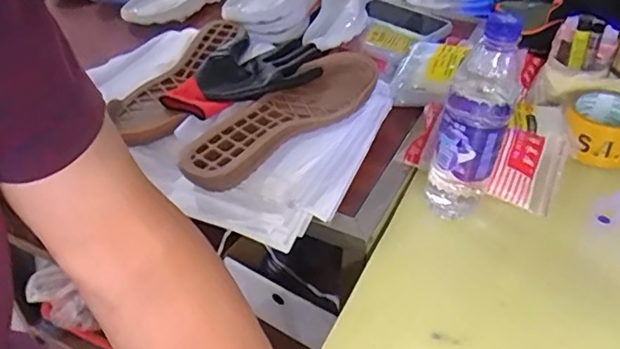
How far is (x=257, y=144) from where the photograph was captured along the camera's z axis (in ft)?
2.04

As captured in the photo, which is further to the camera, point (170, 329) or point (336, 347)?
point (336, 347)

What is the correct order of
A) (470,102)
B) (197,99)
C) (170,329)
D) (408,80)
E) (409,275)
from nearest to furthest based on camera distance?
1. (170,329)
2. (470,102)
3. (409,275)
4. (197,99)
5. (408,80)

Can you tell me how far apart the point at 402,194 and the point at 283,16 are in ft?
1.25

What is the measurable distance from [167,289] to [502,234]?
41.3cm

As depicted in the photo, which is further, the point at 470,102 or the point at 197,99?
the point at 197,99

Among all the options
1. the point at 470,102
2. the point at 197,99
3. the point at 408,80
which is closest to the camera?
the point at 470,102

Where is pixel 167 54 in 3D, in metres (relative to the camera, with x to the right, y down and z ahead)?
(-0.216, -0.183, 0.852)

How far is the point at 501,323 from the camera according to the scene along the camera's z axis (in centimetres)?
54.1

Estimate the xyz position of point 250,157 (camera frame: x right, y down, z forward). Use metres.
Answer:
(-0.065, -0.019, 0.607)

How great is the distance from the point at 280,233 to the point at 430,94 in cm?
29.5

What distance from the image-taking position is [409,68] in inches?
30.65

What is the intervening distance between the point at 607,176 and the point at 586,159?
31 mm

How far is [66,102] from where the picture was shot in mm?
270

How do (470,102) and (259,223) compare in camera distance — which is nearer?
(470,102)

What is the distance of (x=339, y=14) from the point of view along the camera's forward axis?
3.211 ft

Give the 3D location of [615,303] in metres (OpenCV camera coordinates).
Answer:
(0.288, 0.121, 0.528)

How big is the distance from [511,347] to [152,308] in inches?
14.17

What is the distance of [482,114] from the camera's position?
0.54 meters

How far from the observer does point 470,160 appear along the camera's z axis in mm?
558

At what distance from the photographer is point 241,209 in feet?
1.98

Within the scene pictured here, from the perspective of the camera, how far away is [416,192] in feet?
2.11

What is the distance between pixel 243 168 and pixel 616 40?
501mm
